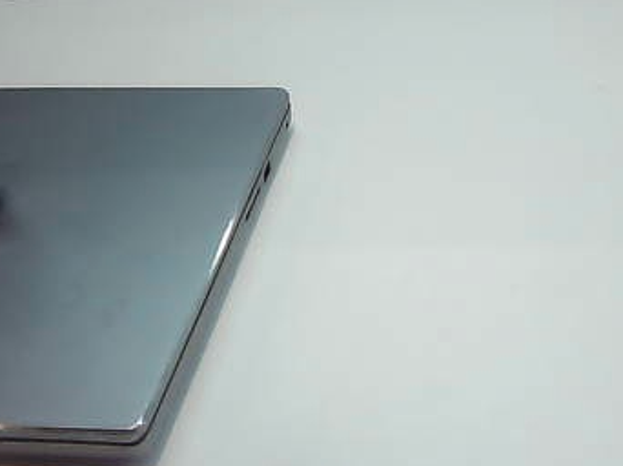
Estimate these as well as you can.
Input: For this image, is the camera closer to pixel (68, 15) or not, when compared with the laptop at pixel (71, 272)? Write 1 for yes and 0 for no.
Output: 0
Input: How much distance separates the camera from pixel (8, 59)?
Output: Approximately 55.6 cm.
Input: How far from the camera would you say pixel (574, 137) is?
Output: Maybe 40.4 cm.
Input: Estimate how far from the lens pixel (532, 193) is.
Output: It's about 36.9 cm away.
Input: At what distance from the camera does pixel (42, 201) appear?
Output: Approximately 37.4 cm.
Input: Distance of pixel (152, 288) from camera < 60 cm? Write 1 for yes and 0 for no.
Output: 1
